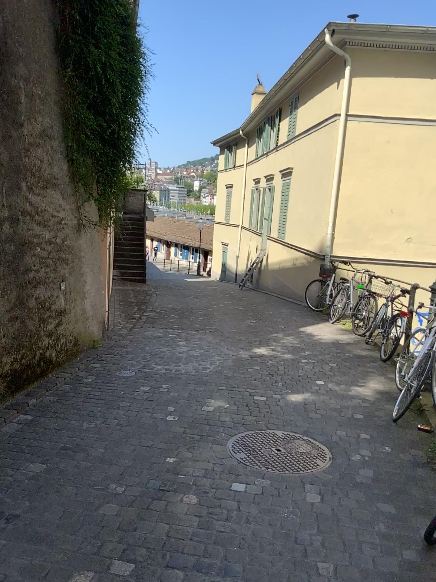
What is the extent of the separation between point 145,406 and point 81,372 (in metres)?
1.15

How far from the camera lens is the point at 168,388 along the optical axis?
14.8 ft

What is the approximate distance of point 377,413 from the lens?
13.4ft

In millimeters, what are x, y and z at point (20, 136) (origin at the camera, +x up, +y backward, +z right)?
(1305, -4125, -1696)

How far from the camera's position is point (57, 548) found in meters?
2.16

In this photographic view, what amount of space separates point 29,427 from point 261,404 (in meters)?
1.89

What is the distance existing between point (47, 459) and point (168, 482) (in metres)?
0.80

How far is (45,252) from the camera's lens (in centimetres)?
468

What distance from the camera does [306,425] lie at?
3789 mm

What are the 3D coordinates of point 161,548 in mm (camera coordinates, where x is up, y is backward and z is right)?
(-1162, -2172, -260)

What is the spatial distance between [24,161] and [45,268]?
102cm

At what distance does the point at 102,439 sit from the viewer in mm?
3320

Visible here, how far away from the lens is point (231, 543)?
2.24 meters

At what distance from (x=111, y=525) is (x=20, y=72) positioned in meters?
3.77

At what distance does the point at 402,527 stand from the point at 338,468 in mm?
661

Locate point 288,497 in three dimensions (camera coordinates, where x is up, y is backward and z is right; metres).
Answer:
(-1.16, -2.68, 0.39)

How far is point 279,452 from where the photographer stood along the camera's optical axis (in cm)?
327

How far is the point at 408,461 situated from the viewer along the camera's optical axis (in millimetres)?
3211
